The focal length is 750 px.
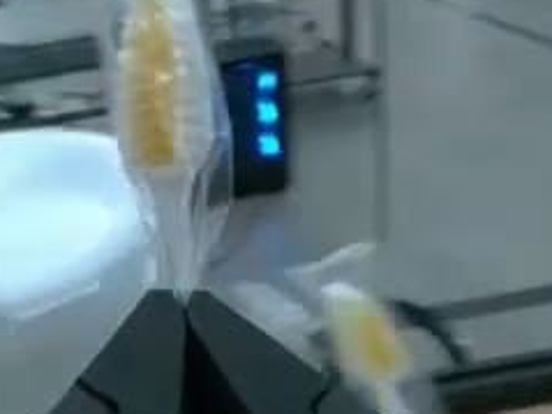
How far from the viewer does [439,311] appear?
1.94m

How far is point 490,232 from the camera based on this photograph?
89.42 inches

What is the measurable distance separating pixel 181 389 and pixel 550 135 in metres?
2.94

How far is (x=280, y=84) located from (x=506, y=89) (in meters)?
1.25

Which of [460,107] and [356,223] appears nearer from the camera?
[356,223]

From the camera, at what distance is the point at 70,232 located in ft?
0.53

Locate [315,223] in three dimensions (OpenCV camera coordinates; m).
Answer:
(0.105, 0.047, 2.332)

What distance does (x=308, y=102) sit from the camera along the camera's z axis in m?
3.26

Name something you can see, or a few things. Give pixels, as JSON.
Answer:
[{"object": "handle", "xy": [167, 264]}]

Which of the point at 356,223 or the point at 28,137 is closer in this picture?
the point at 28,137

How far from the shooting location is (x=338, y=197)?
2.49 m

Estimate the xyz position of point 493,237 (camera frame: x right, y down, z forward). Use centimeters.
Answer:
(57.6, 8.0, 224.4)

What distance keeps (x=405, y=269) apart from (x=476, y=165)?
70.9cm

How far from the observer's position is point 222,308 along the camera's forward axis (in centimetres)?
10.0

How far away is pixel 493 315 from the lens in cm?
195.4

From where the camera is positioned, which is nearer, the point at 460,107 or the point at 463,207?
the point at 463,207

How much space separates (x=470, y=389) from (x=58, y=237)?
30.8cm

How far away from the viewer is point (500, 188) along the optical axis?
2.50m
